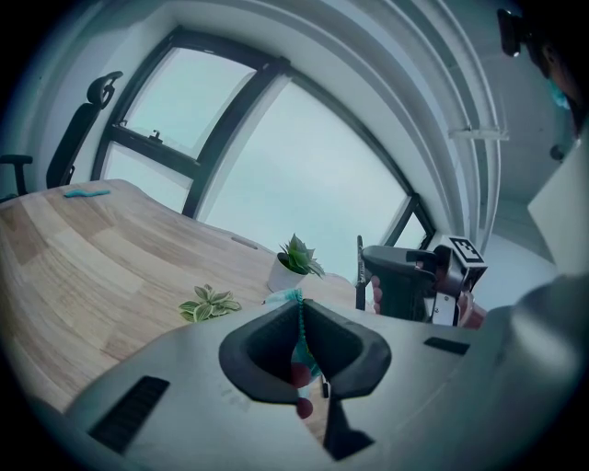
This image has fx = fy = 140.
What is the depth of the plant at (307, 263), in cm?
39.9
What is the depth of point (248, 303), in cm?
29.8
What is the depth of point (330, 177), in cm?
96.3
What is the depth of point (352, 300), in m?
0.601
